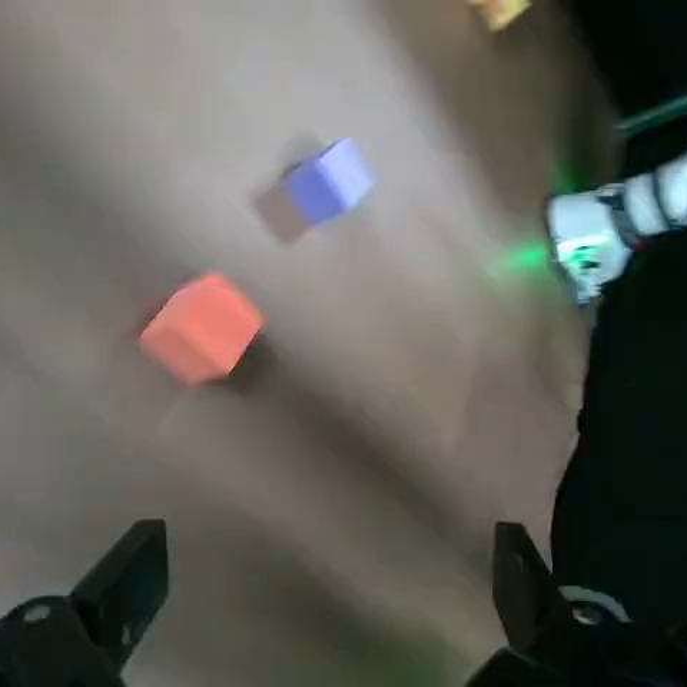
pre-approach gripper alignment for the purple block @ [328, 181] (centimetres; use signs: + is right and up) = (-3, +16)
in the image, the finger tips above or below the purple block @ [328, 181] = below
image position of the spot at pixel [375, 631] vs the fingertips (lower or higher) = lower
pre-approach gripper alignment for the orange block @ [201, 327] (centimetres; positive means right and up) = (-12, +3)
